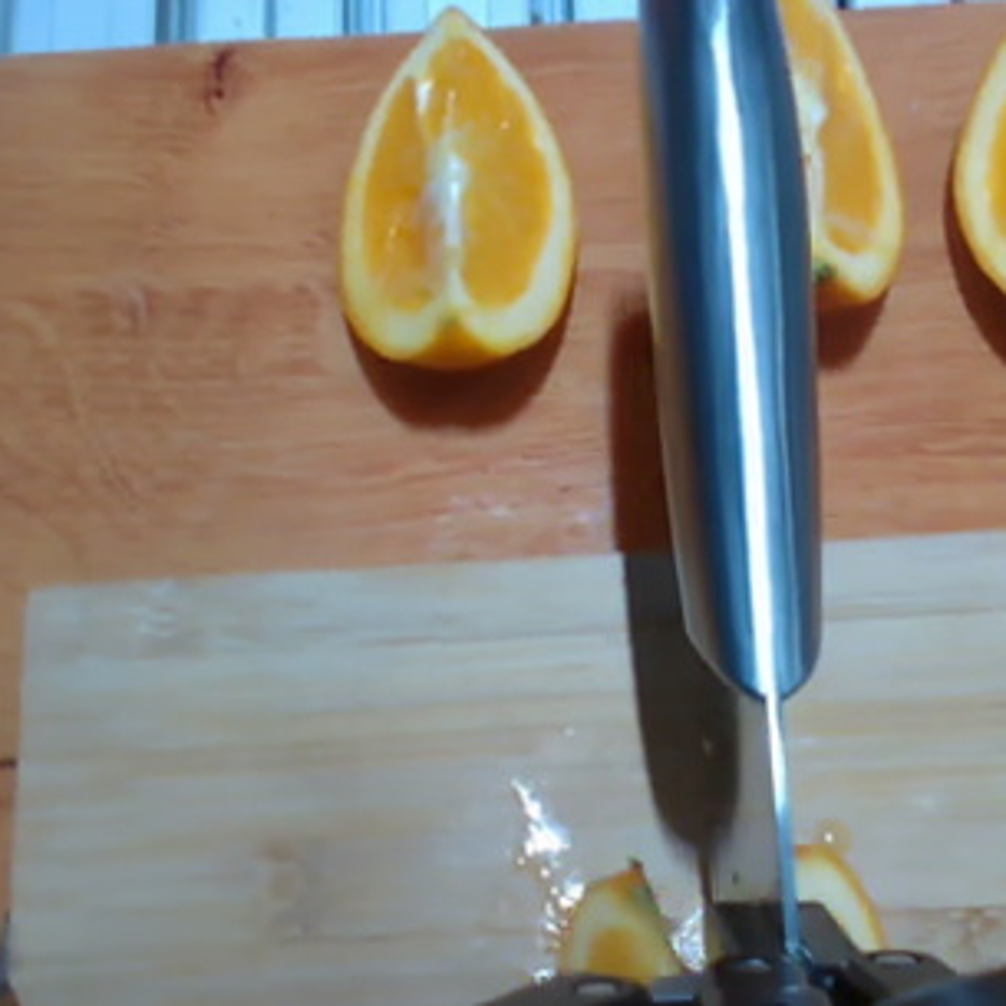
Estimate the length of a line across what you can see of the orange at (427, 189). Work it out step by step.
True span ≈ 4.8 cm
Edges: (347, 189), (568, 189)
Span in the image = 568 - 347 = 221 px
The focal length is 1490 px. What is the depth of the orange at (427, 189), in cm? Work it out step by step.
Depth = focal length · true span / span in the image = 1490 · 4.8 / 221 = 32.4 cm
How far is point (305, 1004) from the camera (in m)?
0.28
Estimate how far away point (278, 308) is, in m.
0.34
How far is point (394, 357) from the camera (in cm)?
30.4
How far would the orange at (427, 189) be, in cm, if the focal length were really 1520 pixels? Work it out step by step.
Depth = focal length · true span / span in the image = 1520 · 4.8 / 221 = 33.0 cm
